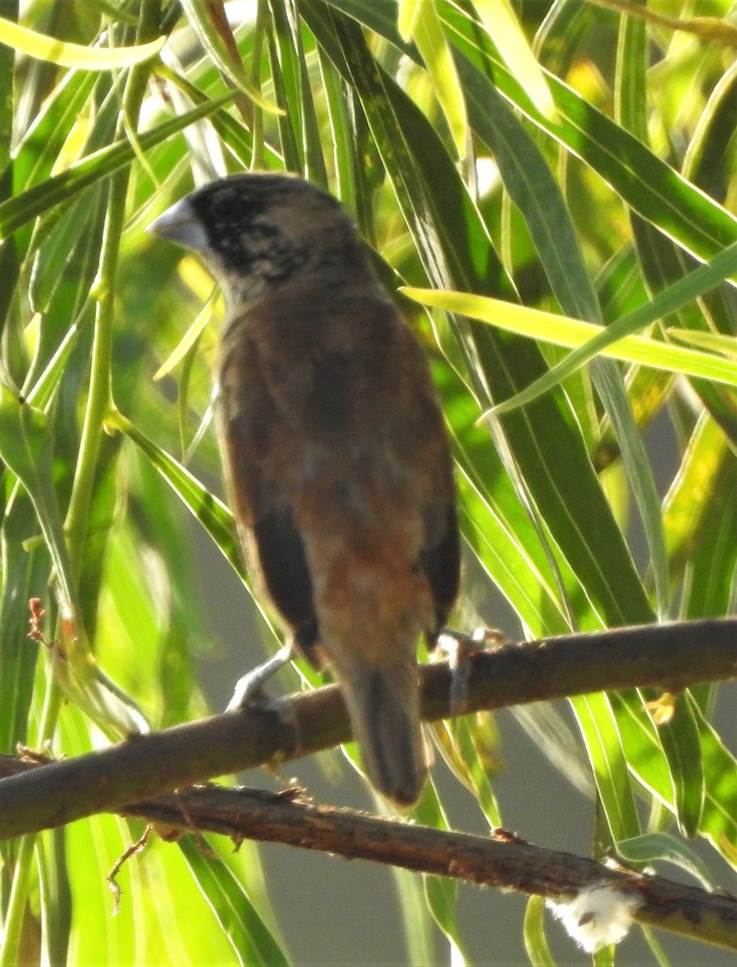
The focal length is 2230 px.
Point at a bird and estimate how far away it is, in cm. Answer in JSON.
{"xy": [328, 448], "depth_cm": 38.5}
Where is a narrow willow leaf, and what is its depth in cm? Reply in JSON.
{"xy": [189, 494], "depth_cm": 39.7}
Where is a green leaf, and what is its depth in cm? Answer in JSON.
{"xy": [667, 855], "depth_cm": 33.3}
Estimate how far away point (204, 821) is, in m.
0.336
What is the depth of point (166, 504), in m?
0.451
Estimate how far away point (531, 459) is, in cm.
35.1
